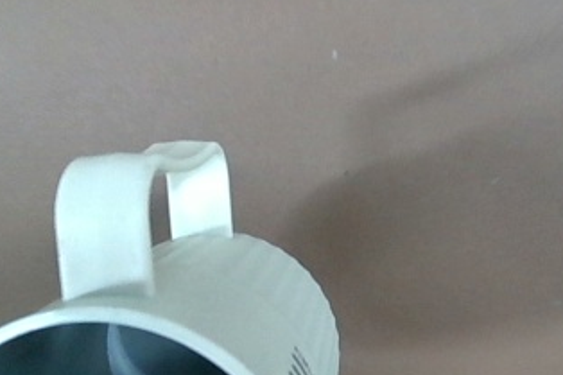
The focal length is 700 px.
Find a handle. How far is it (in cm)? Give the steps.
Location: (103, 189)
Edges: (138, 156), (149, 295)
Size in pixels = √((149 − 138)² + (295 − 156)²) = 139 px
Real size ≈ 2.9 cm
Distance from the camera = focal length × real size ÷ size in pixels = 700 × 2.9 ÷ 139 = 14.6 cm
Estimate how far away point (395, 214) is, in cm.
29.2
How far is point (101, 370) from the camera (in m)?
0.184
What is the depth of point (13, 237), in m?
0.311
